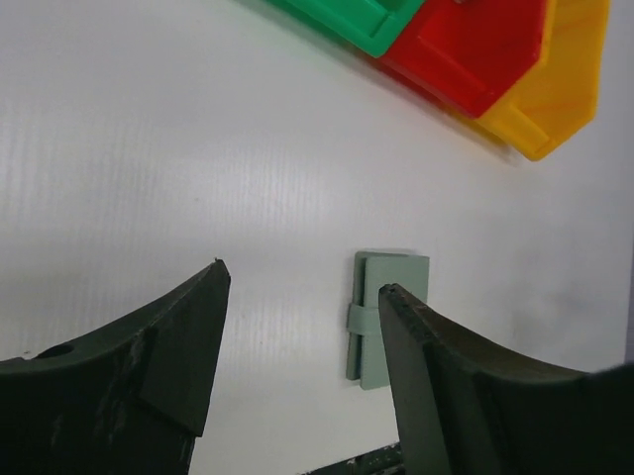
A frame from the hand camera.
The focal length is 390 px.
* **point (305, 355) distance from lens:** 0.285 metres
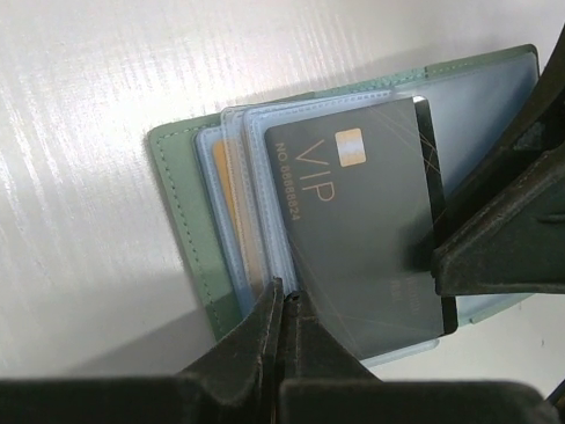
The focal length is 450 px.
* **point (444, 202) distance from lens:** 0.149 metres
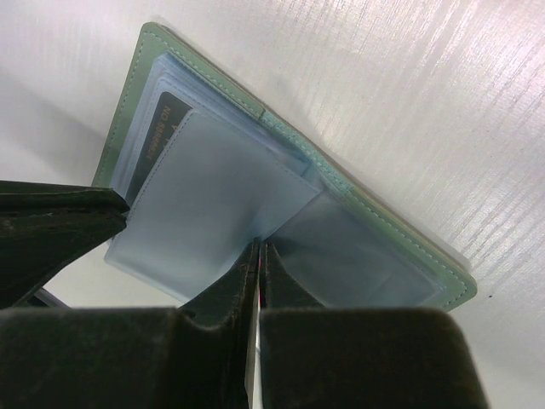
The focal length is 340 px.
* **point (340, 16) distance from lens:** 0.107 metres
